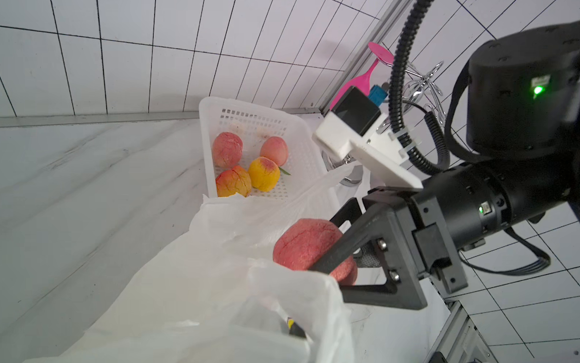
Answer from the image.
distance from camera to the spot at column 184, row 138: 53 cm
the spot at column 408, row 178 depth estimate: 18 cm
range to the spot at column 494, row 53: 17 cm
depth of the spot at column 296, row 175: 58 cm
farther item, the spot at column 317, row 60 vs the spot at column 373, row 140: the spot at column 317, row 60
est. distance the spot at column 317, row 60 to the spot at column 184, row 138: 43 cm
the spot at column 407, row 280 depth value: 16 cm
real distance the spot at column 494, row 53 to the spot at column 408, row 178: 10 cm
